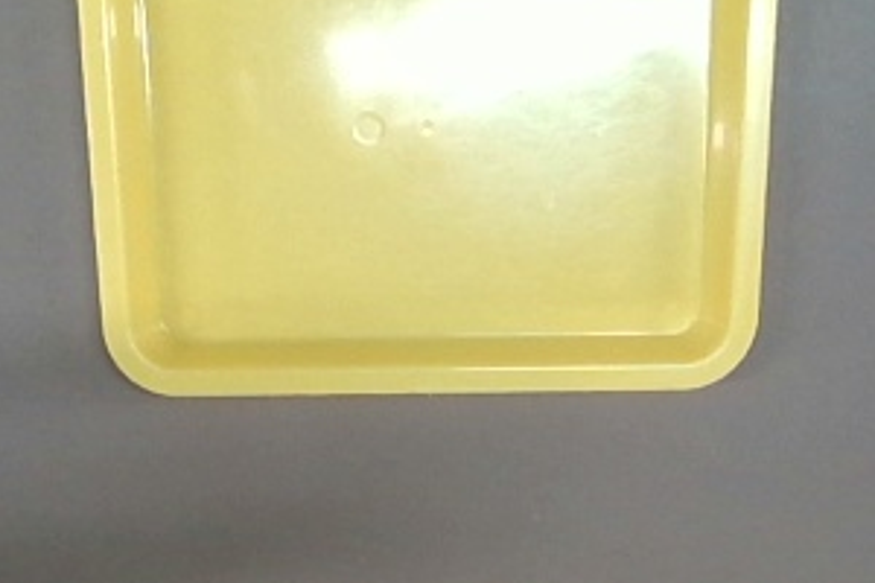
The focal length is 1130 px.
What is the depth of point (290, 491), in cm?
61.8
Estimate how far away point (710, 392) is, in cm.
60.2
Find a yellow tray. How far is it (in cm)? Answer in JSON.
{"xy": [433, 88], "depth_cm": 56.6}
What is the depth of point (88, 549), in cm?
62.8
